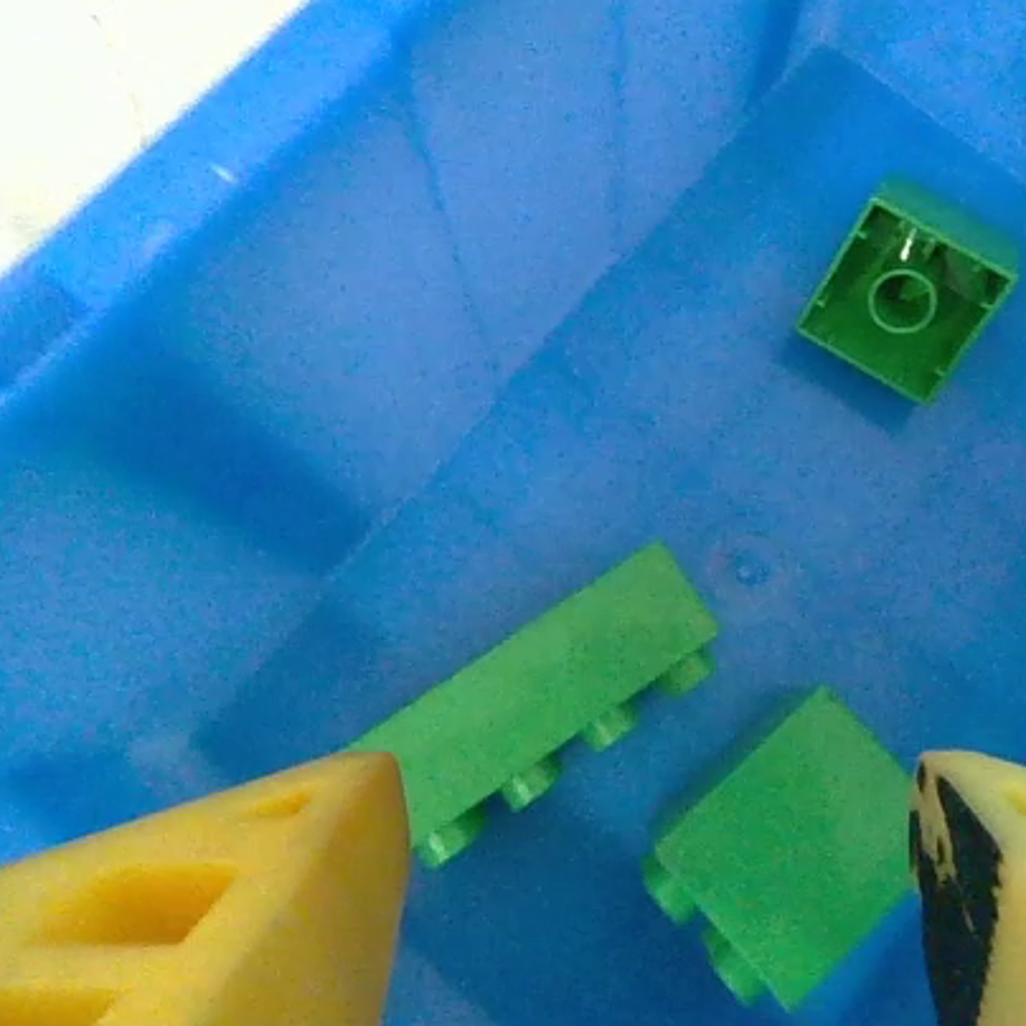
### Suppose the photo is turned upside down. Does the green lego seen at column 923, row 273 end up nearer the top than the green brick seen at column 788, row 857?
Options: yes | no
no

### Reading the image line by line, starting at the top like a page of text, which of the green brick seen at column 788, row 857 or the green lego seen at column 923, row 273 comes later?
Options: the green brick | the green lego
the green brick

